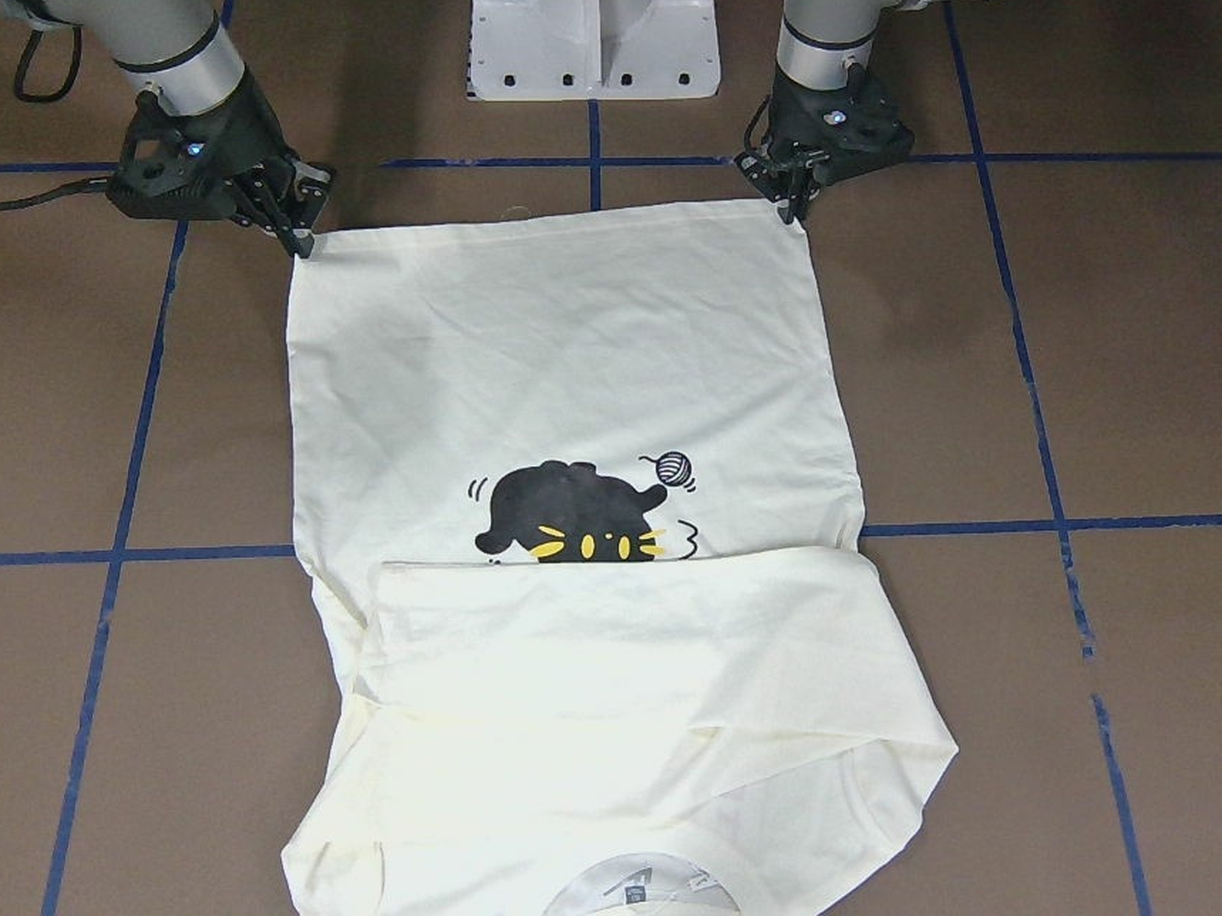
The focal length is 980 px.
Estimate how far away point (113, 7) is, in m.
0.608
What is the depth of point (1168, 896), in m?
0.739
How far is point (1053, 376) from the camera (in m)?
0.921
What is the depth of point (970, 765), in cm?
77.3
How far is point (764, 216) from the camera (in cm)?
97.4
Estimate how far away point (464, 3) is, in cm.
107.6
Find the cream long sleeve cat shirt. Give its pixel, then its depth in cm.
(611, 627), 79.8 cm
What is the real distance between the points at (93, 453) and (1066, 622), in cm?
84.1
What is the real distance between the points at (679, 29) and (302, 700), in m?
0.768
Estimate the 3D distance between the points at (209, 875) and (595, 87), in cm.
78.3
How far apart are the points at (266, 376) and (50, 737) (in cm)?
32.9
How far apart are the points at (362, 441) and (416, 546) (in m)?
0.112
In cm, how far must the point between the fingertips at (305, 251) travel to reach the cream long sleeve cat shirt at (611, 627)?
42.3
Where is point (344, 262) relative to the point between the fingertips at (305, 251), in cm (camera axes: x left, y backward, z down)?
-2.4, -3.2, 0.5
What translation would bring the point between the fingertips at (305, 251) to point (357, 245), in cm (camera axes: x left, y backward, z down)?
-3.2, -4.5, -1.3
